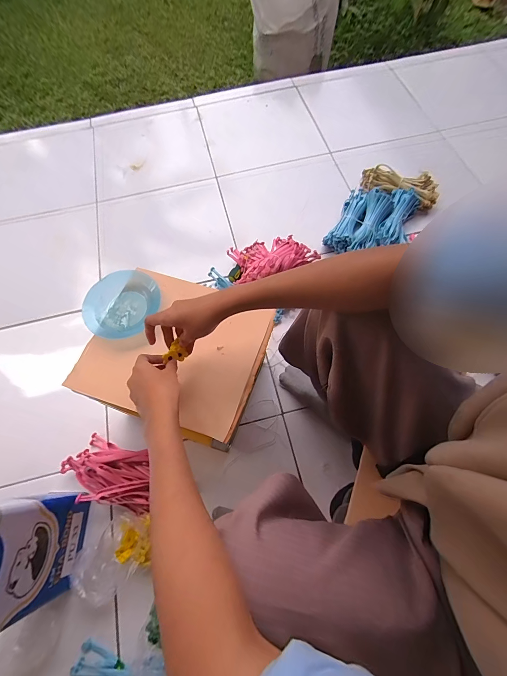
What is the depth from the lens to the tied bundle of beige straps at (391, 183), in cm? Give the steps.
Opposite edges: (363, 170), (437, 199)
True size across the line of sight ≈ 23.9 cm
Apparent size = √((437 − 363)² + (199 − 170)²) = 79 px
Focal length ≈ 300 px
Depth = focal length × true size ÷ apparent size = 300 × 23.9 ÷ 79 = 90.8 cm
